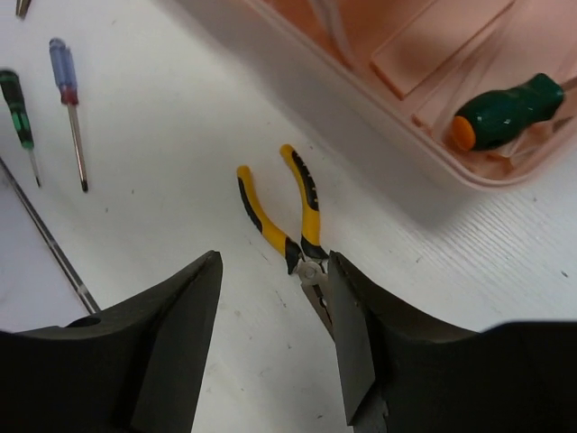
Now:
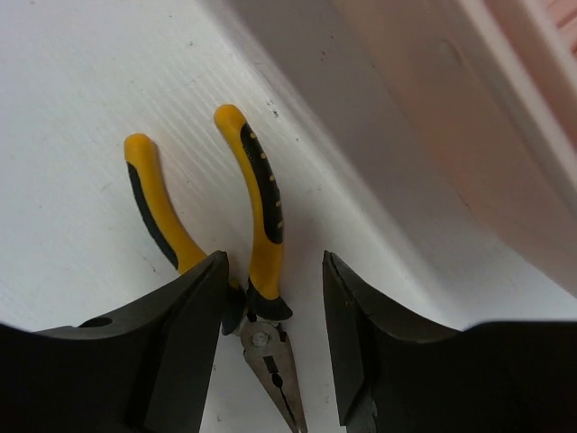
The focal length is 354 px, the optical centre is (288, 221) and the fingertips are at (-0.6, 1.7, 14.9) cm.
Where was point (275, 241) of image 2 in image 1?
[315, 209]
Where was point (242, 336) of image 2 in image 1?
[299, 272]
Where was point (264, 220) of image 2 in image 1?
[307, 198]
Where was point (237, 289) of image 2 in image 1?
[294, 242]
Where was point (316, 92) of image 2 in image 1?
[331, 133]
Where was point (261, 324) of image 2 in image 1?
[310, 262]
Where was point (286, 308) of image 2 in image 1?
[324, 253]
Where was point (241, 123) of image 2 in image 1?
[291, 150]
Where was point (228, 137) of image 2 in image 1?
[285, 158]
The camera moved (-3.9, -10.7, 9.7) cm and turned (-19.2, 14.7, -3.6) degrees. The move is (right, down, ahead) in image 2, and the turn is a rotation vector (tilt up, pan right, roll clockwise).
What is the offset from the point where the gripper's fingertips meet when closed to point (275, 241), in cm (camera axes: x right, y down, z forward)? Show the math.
In image 1: (315, 209)
Lens distortion: small
Corrected for the turn = (315, 209) rotated by (19.2, -14.7, 3.6) degrees = (226, 81)
Shift in y = 81 - 241 = -160 px
Pixels from centre = 81 - 221 = -140 px
Depth = (focal length * move down - pixels from centre * move ahead) / shift = (354 * (-10.7) - (-140) * 9.7) / (-160) = (-3787.8 - (-1358)) / (-160) = -2429.8 / (-160) = 15.2 cm
Right of the camera = (x - centre x) * depth / focal length = (275 - 288) * 15.2 / 354 = -0.6 cm
Down from the camera = (y - centre y) * depth / focal length = (241 - 221) * 15.2 / 354 = 0.9 cm
Offset = (right, down, depth) - fingertips = (-0.6, 0.9, 15.2) - (-0.6, 1.7, 14.9) = (0.0, -0.8, 0.3) cm
Would the fingertips close on that exact spot? maybe
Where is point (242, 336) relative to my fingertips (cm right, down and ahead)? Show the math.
In image 1: (299, 272)
Lens distortion: small
Corrected for the turn = (299, 272) rotated by (19.2, -14.7, 3.6) degrees = (206, 149)
Shift in y = 149 - 336 = -187 px
Pixels from centre = 149 - 221 = -72 px
Depth = (focal length * move down - pixels from centre * move ahead) / shift = (354 * (-10.7) - (-72) * 9.7) / (-187) = (-3787.8 - (-698.4)) / (-187) = -3089.4 / (-187) = 16.5 cm
Right of the camera = (x - centre x) * depth / focal length = (242 - 288) * 16.5 / 354 = -2.1 cm
Down from the camera = (y - centre y) * depth / focal length = (336 - 221) * 16.5 / 354 = 5.4 cm
Offset = (right, down, depth) - fingertips = (-2.1, 5.4, 16.5) - (-0.6, 1.7, 14.9) = (-1.5, 3.7, 1.6) cm
Would the fingertips close on that exact spot? no
